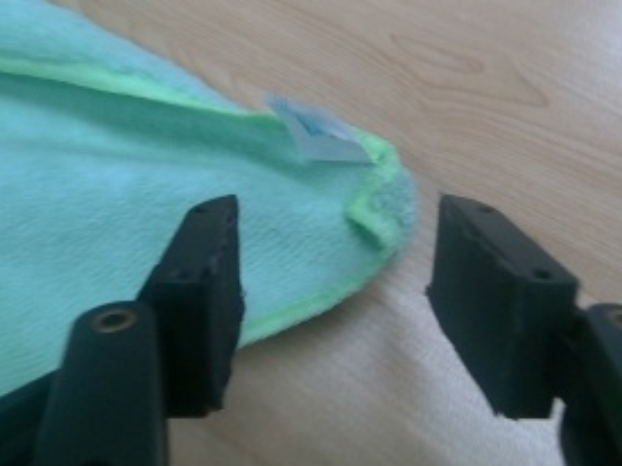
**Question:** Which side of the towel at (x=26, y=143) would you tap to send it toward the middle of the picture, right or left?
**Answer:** Left

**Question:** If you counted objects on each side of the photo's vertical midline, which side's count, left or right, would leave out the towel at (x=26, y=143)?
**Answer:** Right

